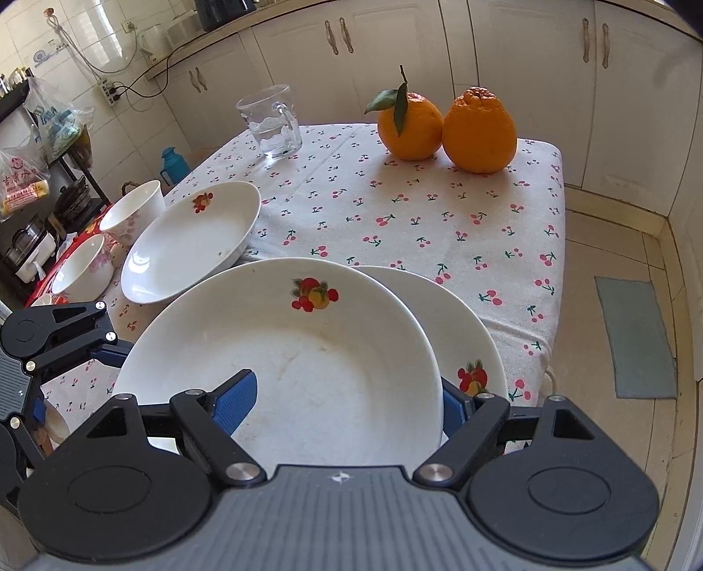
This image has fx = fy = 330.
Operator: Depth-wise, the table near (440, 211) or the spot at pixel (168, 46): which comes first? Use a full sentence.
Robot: Of the table near (440, 211) and the spot at pixel (168, 46), the one in front from the camera's view is the table near (440, 211).
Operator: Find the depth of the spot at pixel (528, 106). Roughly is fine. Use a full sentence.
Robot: The image puts the spot at pixel (528, 106) at a depth of 770 millimetres.
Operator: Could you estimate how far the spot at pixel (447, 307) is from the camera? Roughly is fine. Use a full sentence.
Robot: The depth at the spot at pixel (447, 307) is 165 millimetres.
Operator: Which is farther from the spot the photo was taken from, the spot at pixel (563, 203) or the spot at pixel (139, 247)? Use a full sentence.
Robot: Measured from the camera, the farther of the spot at pixel (563, 203) and the spot at pixel (139, 247) is the spot at pixel (139, 247).
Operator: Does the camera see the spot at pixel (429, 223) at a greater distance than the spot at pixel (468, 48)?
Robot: no
